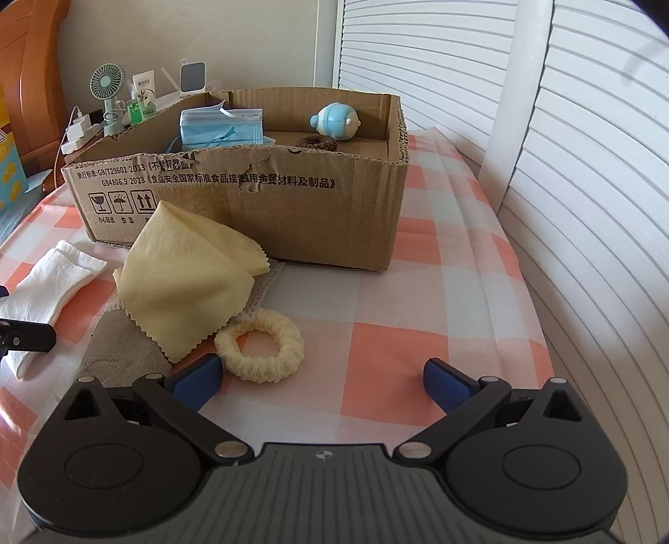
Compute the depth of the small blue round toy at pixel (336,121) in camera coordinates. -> 31.1 centimeters.
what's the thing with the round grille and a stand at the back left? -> a small fan
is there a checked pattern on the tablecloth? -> yes, the tablecloth has a checked pattern.
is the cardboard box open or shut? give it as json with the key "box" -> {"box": "open"}
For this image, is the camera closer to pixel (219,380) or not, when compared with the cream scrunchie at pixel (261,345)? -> Yes.
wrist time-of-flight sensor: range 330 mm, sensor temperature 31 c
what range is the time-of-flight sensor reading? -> 330 mm
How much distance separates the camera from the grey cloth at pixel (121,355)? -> 12.6 centimeters.
